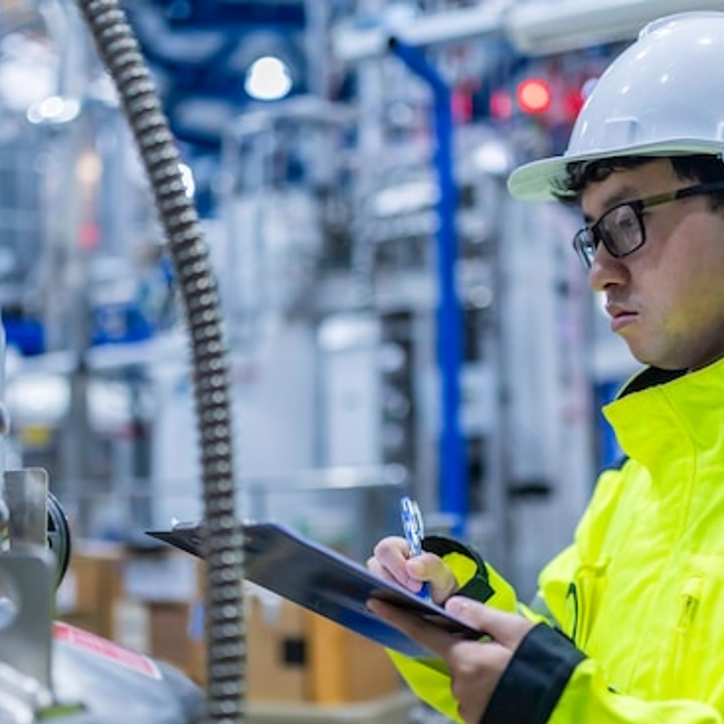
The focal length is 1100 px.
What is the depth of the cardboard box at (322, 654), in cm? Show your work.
Endpoints: (247, 681), (401, 681)
Actual span ≈ 34.9 cm
Span in the image = 401 - 247 = 154 px
Depth = focal length * actual span / span in the image = 1100 * 34.9 / 154 = 249.3 cm
